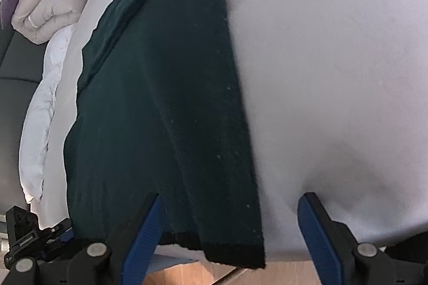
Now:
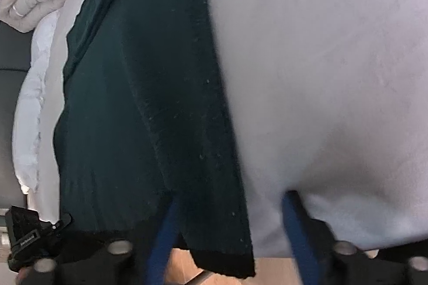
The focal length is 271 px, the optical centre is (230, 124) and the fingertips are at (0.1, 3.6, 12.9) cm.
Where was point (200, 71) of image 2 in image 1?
[220, 80]
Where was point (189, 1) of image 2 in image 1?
[213, 17]
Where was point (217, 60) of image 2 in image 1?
[236, 71]
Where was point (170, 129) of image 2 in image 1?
[191, 131]
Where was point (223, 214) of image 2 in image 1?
[238, 207]
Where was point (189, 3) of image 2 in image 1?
[212, 20]
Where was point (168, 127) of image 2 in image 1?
[189, 129]
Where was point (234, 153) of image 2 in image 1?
[250, 152]
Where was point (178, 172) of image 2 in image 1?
[196, 172]
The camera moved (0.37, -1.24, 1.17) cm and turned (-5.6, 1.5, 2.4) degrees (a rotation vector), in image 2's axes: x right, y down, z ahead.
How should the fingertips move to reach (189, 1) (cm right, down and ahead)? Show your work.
Same point in image 1: (213, 17)
Lens distortion: too large to triangulate
Estimated depth ≈ 17.6 cm
Right of the camera ≈ -2.9 cm
Down from the camera ≈ -8.7 cm
From the fingertips = (right, down, depth) - fingertips = (-2.9, -8.7, 17.6) - (0.1, 3.6, 12.9) = (-3.0, -12.3, 4.7) cm
Would closing now pinch that exact spot? no
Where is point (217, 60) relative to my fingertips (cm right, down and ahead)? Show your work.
Same point in image 1: (236, 71)
Lens distortion: small
Without the rotation = (236, 71) rotated by (5.6, -1.5, -2.4) degrees = (226, 43)
Shift in y = 43 - 60 = -17 px
Pixels from centre = 43 - 124 = -81 px
Depth = (focal length * move down - pixels from centre * move ahead) / shift = (271 * (-1.24) - (-81) * 1.17) / (-17) = (-336.04 - (-94.77)) / (-17) = -241.27 / (-17) = 14.2 cm
Right of the camera = (x - centre x) * depth / focal length = (217 - 230) * 14.2 / 271 = -0.7 cm
Down from the camera = (y - centre y) * depth / focal length = (60 - 124) * 14.2 / 271 = -3.4 cm
From the fingertips = (right, down, depth) - fingertips = (-0.7, -3.4, 14.2) - (0.1, 3.6, 12.9) = (-0.8, -7.0, 1.3) cm
Would closing now pinch that exact spot? no
